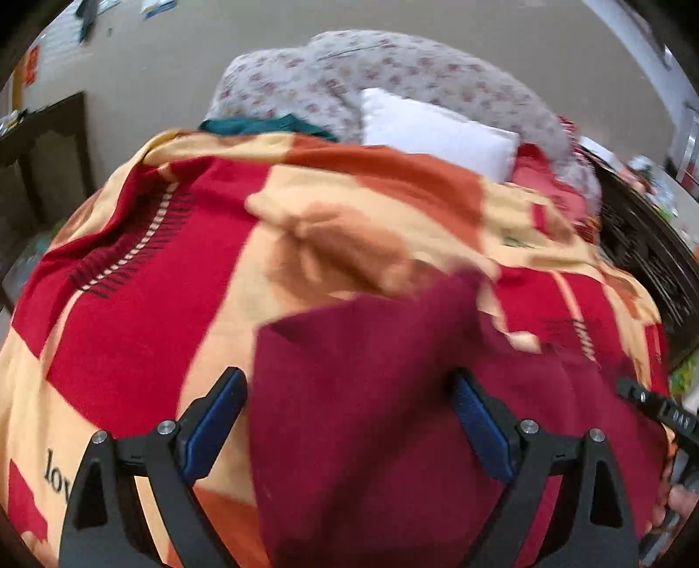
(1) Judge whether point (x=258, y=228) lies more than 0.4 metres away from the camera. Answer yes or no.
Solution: No
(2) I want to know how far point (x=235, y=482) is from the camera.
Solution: 0.091 metres
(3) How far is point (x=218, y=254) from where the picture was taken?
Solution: 0.171 metres
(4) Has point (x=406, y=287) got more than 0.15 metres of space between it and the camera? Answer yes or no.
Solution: Yes
